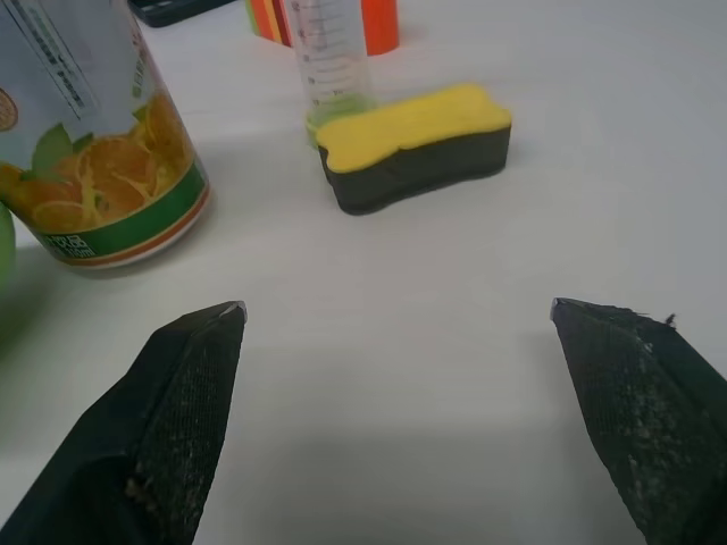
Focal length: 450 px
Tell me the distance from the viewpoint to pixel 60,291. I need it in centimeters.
15.4 cm
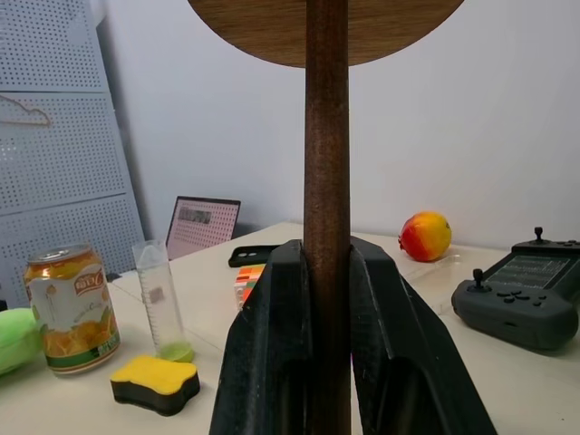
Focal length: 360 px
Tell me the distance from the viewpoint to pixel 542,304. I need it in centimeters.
29.1 cm
